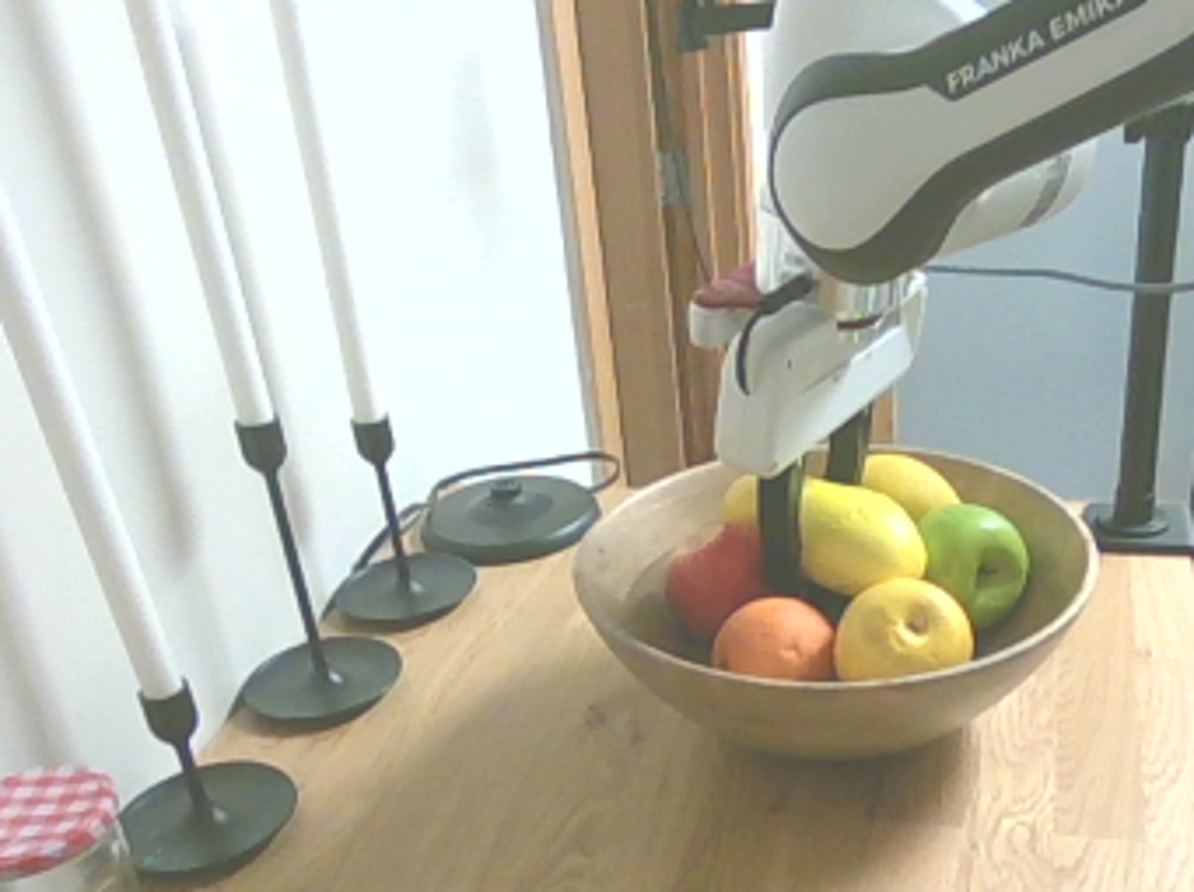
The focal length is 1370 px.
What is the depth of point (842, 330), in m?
0.76
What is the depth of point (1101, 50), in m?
0.51
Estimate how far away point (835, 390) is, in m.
0.78
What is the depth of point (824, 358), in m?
0.76
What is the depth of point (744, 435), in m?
0.73
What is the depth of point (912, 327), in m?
0.85
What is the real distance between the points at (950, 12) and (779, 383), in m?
0.19
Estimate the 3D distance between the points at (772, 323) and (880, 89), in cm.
16.7
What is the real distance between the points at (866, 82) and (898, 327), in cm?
27.1
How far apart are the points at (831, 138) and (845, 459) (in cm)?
30.2
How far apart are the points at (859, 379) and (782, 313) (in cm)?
9.7
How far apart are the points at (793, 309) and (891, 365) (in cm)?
12.9
